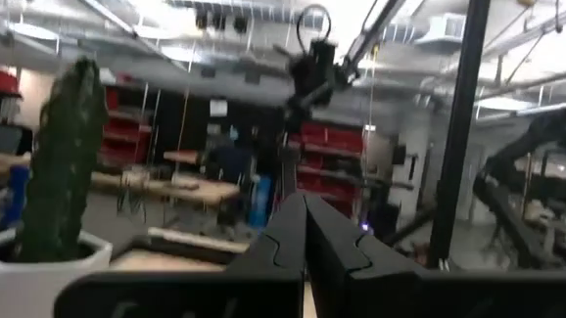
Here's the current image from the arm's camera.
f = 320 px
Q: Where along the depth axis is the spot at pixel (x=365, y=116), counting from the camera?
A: 196.6 inches or so.
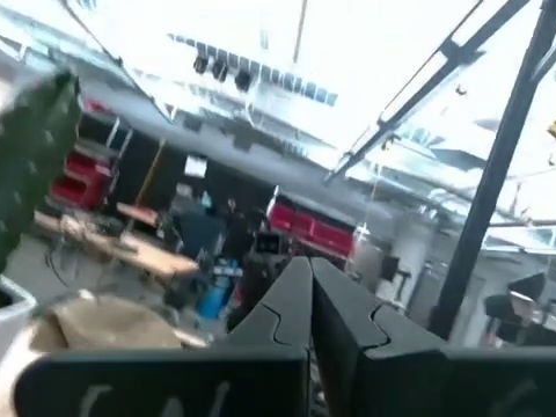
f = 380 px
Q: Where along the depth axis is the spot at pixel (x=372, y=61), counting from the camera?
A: 143.0 inches or so.
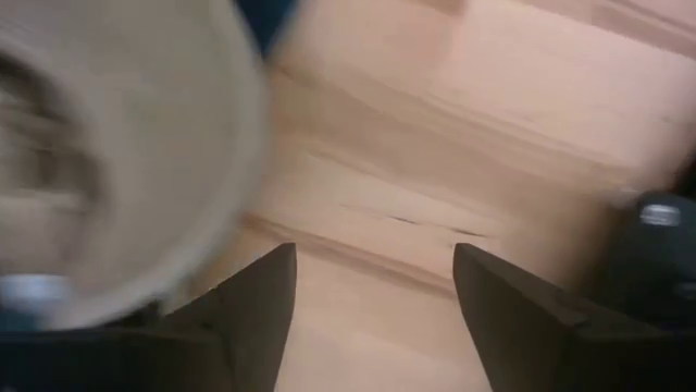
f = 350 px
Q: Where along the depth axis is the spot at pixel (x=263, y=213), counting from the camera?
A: 7.9 inches or so.
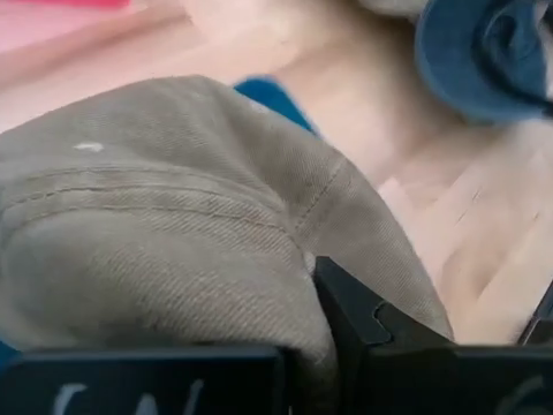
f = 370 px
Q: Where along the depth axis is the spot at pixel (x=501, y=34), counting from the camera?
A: 15.5 inches or so.
